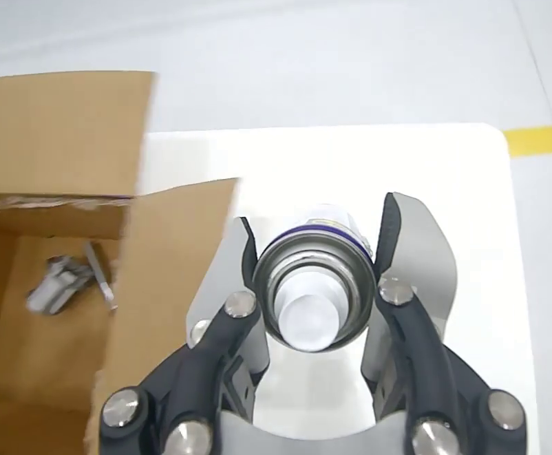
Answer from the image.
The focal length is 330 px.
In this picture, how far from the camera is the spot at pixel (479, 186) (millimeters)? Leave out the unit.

385

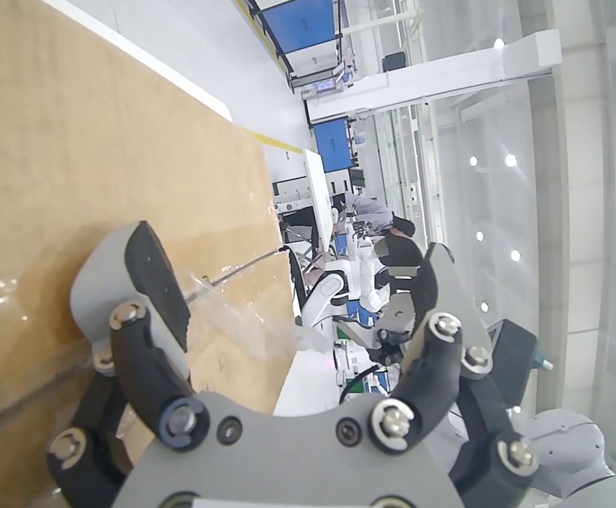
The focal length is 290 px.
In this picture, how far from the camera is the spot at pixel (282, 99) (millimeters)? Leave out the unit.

4398

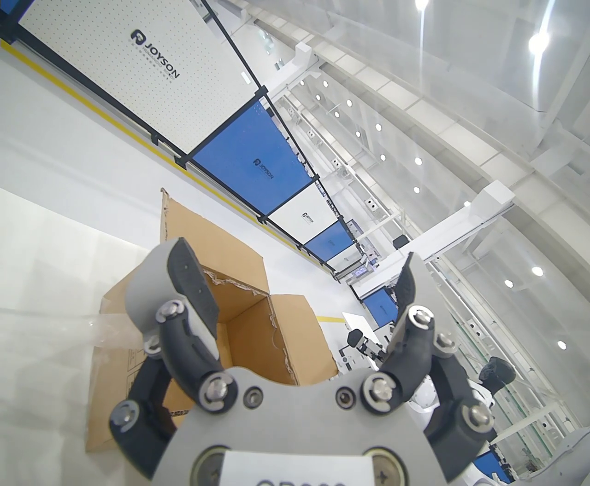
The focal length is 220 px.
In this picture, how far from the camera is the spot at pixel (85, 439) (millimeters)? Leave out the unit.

253

